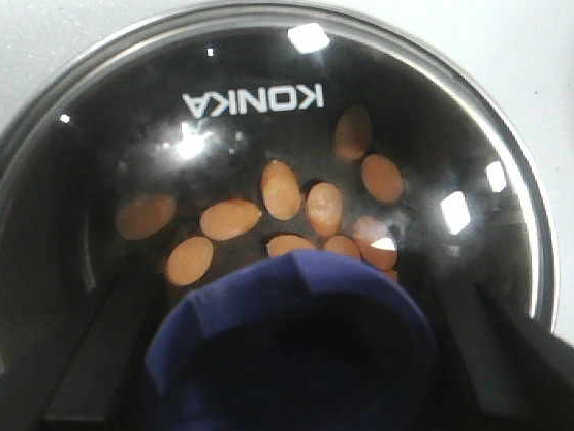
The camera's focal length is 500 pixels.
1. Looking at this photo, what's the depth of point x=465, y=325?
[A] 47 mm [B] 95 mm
B
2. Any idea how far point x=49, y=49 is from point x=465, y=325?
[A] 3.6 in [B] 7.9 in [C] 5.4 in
B
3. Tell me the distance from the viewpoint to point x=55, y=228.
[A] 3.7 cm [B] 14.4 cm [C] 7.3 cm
B
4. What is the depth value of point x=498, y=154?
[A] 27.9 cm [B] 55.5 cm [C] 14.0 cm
C
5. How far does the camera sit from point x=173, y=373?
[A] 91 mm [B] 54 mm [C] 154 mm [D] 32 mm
A
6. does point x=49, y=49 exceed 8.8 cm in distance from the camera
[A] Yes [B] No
A
